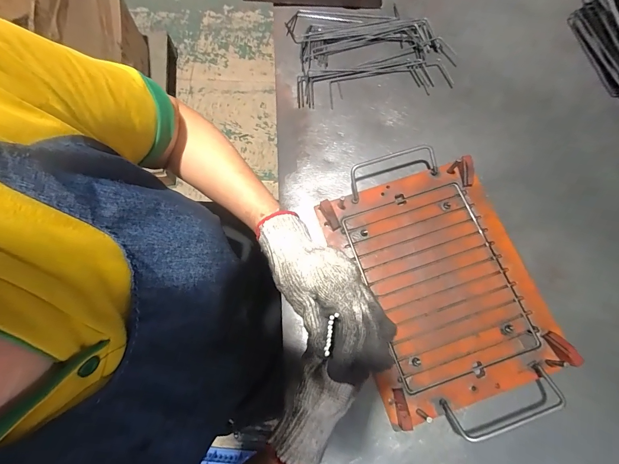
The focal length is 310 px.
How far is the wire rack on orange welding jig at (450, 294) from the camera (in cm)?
40.8
